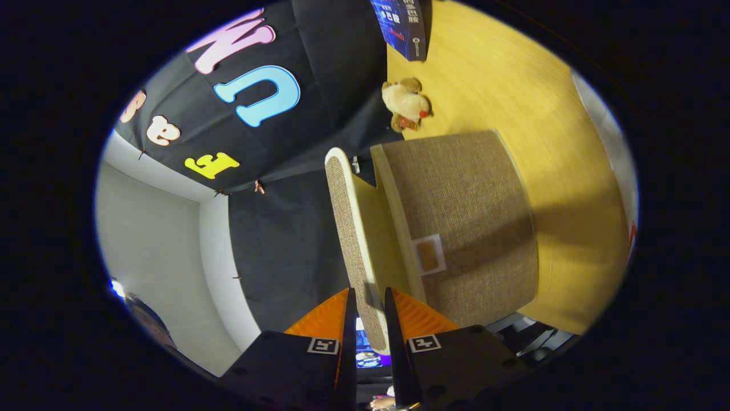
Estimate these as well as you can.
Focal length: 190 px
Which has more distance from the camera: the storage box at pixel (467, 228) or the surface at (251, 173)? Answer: the surface at (251, 173)
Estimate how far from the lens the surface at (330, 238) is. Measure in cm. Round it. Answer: 101 centimeters
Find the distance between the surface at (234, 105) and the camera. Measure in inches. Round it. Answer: 19 inches
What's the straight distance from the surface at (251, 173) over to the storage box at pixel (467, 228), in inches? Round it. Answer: 50 inches
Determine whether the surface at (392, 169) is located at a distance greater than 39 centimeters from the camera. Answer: nope
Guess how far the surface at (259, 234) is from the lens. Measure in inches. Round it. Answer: 42 inches
